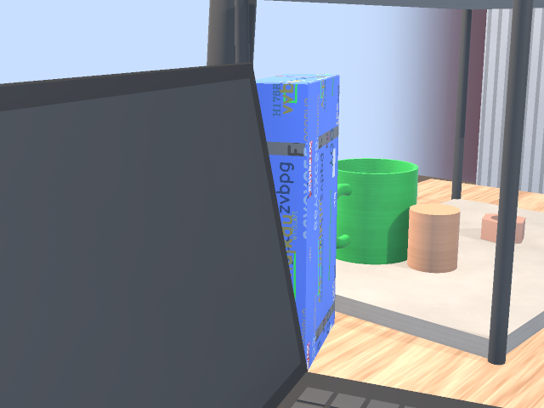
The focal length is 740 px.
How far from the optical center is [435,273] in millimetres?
626

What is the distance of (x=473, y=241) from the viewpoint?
72.0 centimetres

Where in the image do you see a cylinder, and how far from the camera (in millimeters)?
[433, 237], 620 millimeters

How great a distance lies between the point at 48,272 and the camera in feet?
0.829

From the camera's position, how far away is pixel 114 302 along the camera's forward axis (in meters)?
0.284

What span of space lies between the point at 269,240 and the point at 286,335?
0.186 ft

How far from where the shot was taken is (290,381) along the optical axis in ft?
1.397

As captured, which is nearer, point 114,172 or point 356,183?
point 114,172

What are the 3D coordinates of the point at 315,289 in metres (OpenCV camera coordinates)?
(0.029, 0.056, 0.482)

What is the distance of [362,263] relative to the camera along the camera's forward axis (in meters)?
0.651

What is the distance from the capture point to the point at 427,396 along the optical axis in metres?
0.418

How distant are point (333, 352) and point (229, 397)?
15.9 centimetres

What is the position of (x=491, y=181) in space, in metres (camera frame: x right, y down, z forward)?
(0.369, -0.038, 1.244)

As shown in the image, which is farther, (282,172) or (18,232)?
(282,172)

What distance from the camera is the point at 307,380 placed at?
43.8cm

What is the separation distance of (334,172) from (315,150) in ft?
0.208

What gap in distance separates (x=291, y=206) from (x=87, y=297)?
0.195 m

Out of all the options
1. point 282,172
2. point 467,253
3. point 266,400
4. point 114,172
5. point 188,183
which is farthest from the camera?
point 467,253
